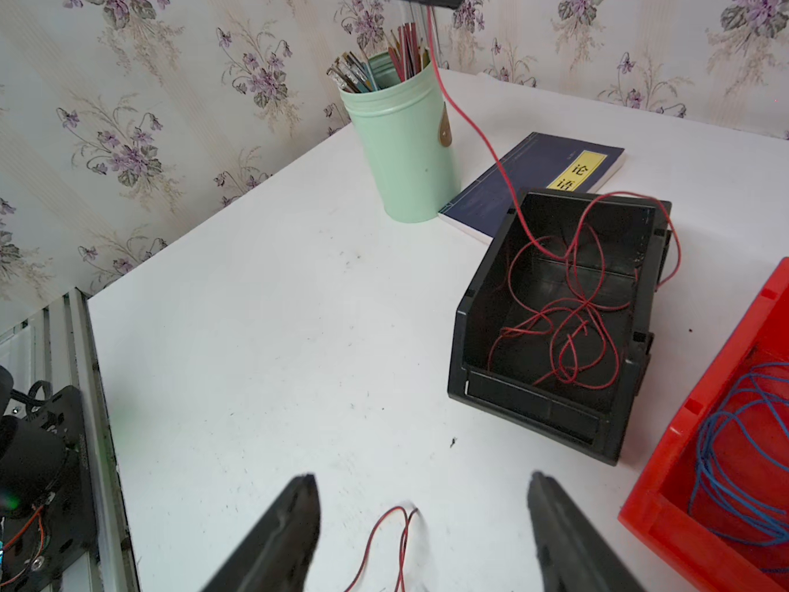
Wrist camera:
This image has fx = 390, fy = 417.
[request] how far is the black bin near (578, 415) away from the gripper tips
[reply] 0.19 m
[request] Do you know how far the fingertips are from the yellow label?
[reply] 0.45 m
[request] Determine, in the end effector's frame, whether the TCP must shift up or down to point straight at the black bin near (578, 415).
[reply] down
